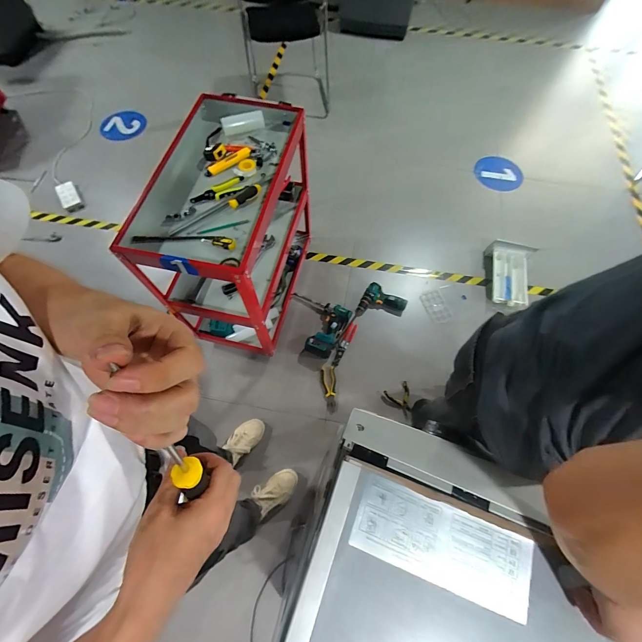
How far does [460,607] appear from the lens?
42.3cm

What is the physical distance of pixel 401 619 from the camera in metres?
0.423

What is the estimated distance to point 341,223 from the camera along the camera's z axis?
5.328ft

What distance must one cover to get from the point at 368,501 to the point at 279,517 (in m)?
0.917

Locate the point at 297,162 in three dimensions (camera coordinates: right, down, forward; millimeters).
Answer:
(-79, -532, 1060)

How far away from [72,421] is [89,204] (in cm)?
146.9

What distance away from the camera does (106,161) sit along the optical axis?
1444 millimetres

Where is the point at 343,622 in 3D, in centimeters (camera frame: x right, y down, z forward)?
(3.0, 40.1, 42.1)

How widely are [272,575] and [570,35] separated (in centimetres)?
224.3

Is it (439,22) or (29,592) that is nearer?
(29,592)

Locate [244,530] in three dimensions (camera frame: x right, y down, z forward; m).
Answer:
(-0.243, 0.666, 1.005)

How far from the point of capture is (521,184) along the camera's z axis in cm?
149.4

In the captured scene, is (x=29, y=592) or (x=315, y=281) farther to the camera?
(x=315, y=281)

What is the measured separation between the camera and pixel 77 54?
1351mm

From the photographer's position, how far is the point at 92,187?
139.0 centimetres

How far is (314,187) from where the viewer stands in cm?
147.7

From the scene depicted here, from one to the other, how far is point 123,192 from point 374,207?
1.147m

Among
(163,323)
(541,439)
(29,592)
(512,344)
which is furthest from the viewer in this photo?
(512,344)

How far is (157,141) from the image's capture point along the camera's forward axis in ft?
4.888

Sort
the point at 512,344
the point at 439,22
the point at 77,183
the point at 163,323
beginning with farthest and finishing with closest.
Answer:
1. the point at 77,183
2. the point at 439,22
3. the point at 512,344
4. the point at 163,323

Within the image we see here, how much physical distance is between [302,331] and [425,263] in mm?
679

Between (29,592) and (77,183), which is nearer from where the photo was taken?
(29,592)

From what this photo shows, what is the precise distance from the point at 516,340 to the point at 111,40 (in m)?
1.923
